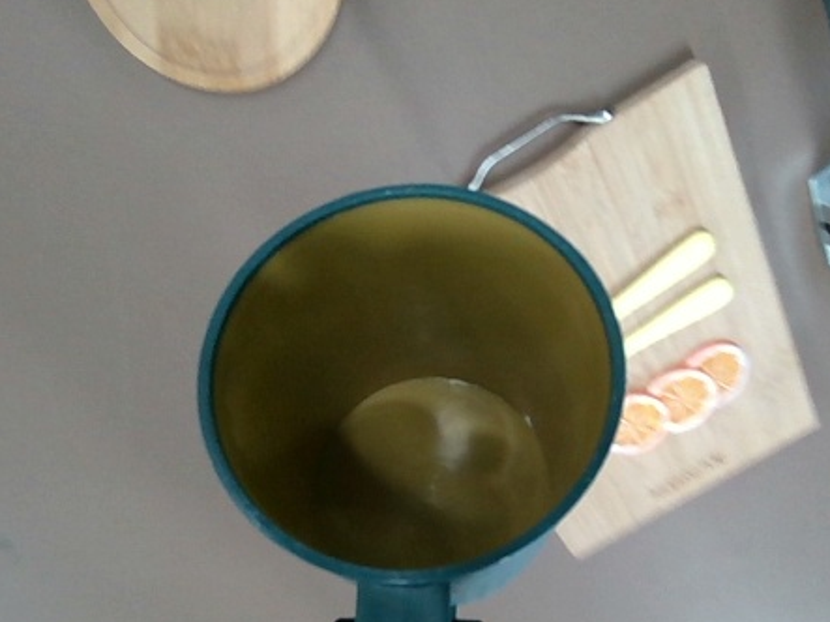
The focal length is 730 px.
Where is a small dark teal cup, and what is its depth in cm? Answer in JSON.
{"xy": [415, 358], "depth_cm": 18.7}
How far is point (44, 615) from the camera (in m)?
0.588
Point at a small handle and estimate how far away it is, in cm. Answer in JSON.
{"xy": [598, 117], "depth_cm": 45.4}
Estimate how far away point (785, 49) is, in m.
0.463
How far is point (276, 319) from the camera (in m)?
0.145
